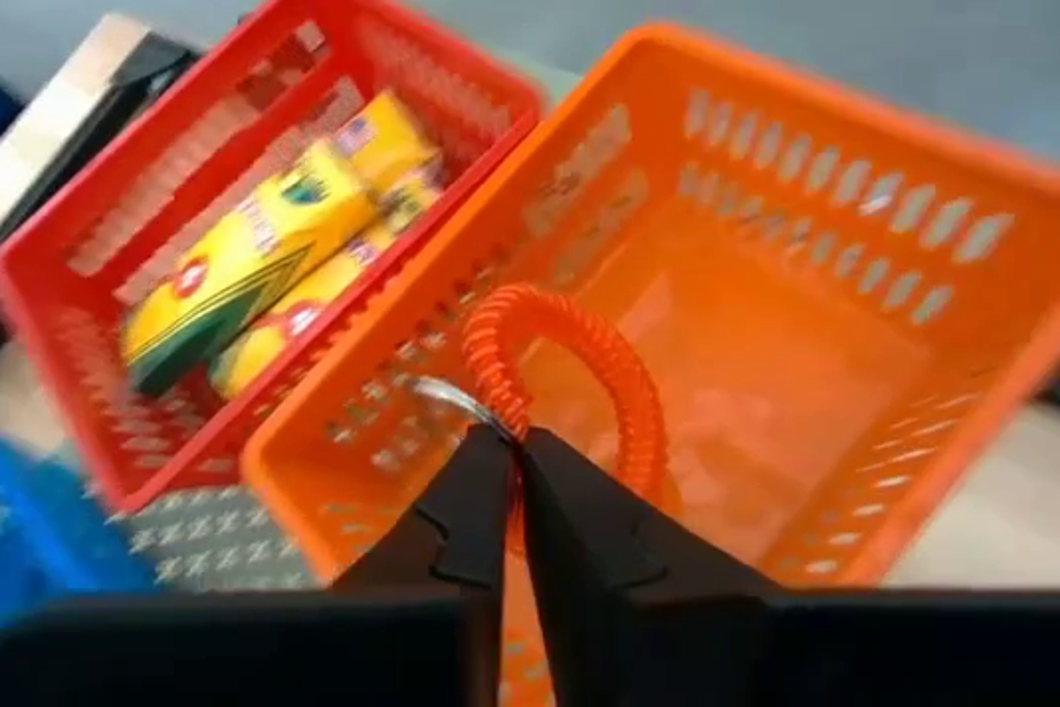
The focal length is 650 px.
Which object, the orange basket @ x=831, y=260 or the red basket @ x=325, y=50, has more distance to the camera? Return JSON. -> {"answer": "red basket"}
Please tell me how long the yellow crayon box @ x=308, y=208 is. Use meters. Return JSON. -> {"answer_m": 0.095}
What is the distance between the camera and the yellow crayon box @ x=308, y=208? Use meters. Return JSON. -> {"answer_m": 0.197}
